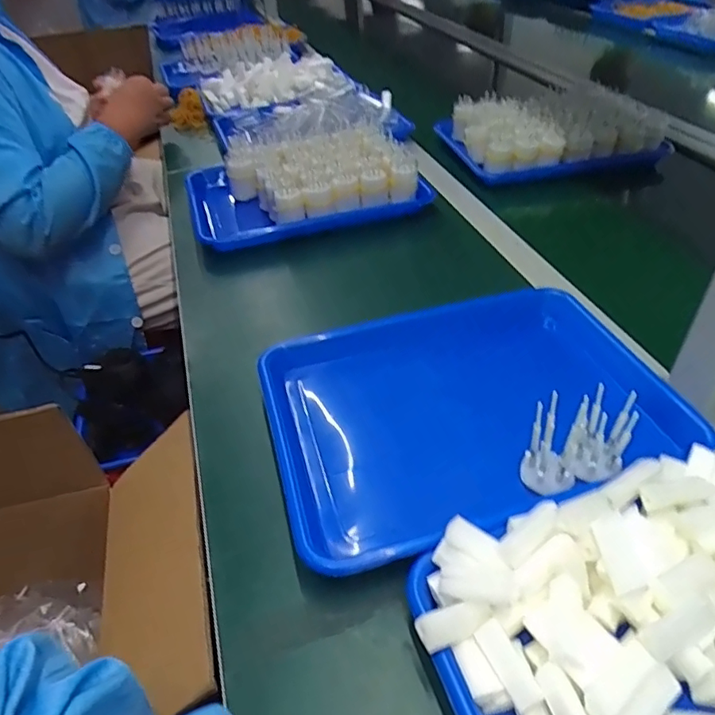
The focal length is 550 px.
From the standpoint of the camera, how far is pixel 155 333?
1.110 metres

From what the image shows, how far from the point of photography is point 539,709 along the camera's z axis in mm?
300

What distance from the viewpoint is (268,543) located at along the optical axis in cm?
47.7

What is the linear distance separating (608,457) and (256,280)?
1.507 feet

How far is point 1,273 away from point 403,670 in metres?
1.017

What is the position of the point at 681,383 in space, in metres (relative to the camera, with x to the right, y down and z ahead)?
(0.265, 0.021, 0.450)

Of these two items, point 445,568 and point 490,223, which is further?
point 490,223

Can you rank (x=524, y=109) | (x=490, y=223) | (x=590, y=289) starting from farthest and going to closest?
(x=590, y=289) > (x=524, y=109) > (x=490, y=223)

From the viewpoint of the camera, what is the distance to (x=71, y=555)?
762 mm

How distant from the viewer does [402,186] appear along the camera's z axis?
2.495 feet

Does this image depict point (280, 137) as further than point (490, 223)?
Yes

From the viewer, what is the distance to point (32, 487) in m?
0.694

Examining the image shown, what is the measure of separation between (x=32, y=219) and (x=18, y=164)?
3.42 inches

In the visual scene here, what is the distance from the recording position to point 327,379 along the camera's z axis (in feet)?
1.826

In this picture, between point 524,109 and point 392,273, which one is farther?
point 524,109

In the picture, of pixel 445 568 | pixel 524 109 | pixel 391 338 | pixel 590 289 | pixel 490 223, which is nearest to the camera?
pixel 445 568

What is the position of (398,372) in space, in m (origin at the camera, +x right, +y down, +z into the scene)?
(0.043, 0.016, 0.571)

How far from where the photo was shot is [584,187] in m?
0.880

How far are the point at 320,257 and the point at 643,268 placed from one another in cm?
61.2

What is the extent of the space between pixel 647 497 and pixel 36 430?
61.7cm

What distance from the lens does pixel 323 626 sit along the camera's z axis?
1.197 ft

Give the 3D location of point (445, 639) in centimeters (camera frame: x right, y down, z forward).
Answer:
(5.0, 16.2, 31.5)

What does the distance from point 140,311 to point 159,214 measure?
22.0 cm
